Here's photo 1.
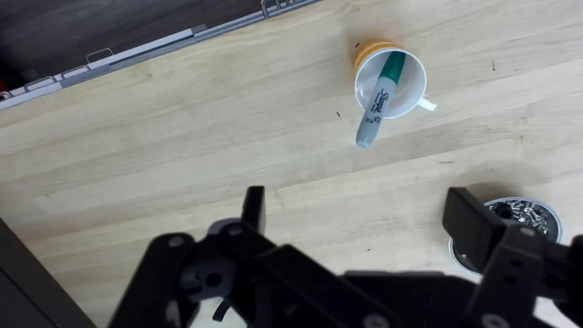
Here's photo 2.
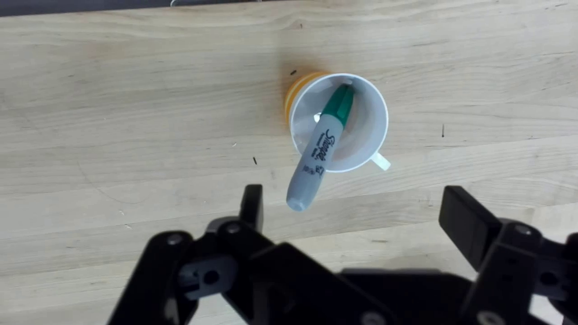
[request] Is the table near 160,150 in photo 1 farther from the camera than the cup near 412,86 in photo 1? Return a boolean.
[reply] True
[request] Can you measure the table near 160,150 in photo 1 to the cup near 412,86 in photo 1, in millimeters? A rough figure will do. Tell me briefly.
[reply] Estimated: 368 mm.
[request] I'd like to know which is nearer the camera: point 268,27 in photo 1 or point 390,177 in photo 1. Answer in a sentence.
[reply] Point 268,27 in photo 1 is nearer the lens.
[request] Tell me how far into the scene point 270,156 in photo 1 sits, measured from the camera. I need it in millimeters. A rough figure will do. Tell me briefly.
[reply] Approximately 496 mm.
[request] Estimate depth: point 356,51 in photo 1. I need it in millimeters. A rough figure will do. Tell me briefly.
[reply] Estimated at 413 mm.
